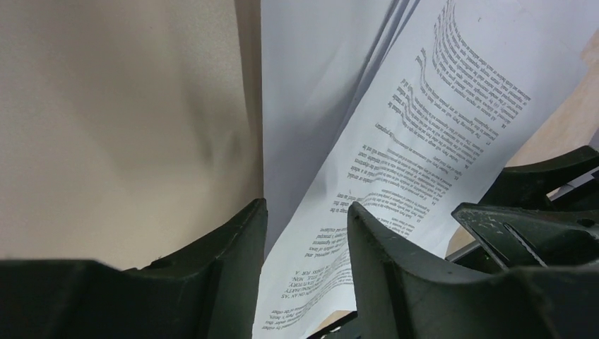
Please determine how far apart the spot at pixel column 213, row 269 and the folder @ column 106, row 105 are.
[A] 5 cm [B] 3 cm [C] 10 cm [D] 19 cm
C
Depth estimate for the spot at pixel column 472, row 217, please.
[A] 23 cm [B] 13 cm [C] 7 cm [D] 4 cm
A
Which is the far one, the spot at pixel column 87, row 255 or the folder @ column 106, row 105?
[A] the spot at pixel column 87, row 255 [B] the folder @ column 106, row 105
A
Using depth, how far is the spot at pixel column 472, row 217 from the spot at pixel column 140, row 286?
[A] 25 cm [B] 42 cm
A
How far away does the spot at pixel column 213, row 269 sit from the point where this was shot?
[A] 7 cm [B] 11 cm
A
So how far is the spot at pixel column 87, row 255 from the spot at pixel column 272, row 99?
[A] 53 cm [B] 108 cm [C] 26 cm [D] 13 cm
D
